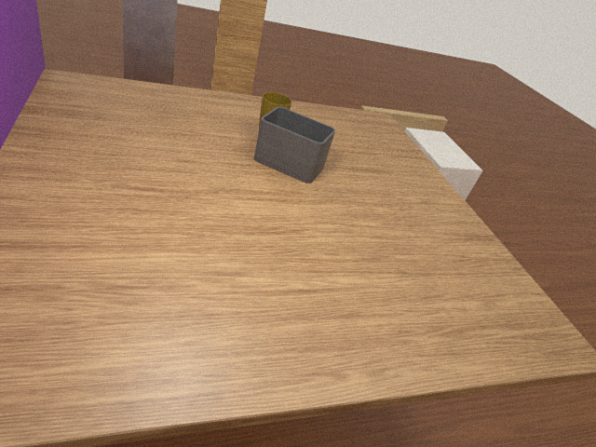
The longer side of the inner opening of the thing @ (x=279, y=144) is 0.171m.
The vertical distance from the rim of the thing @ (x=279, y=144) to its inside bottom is 0.119m.
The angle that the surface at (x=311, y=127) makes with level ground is 90 deg.
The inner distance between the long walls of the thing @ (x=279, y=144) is 0.115m.
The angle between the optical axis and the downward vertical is 53 deg.
